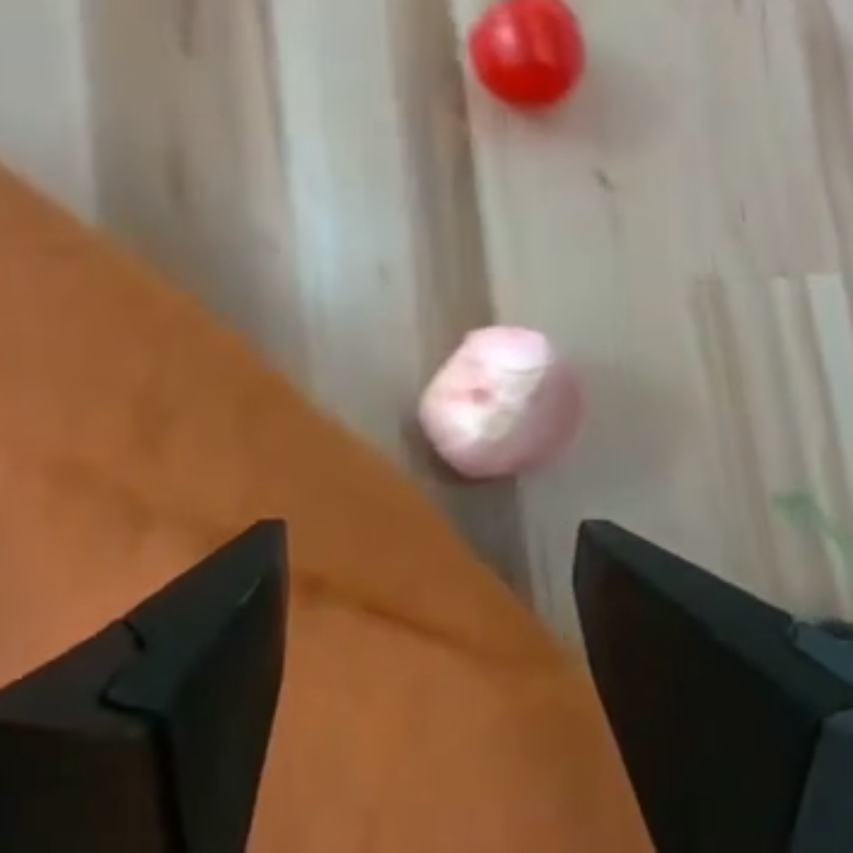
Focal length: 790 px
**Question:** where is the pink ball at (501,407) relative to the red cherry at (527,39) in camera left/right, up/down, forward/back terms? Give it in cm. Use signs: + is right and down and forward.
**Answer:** -0.9, +8.0, -1.6

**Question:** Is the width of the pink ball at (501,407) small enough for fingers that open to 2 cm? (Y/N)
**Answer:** N

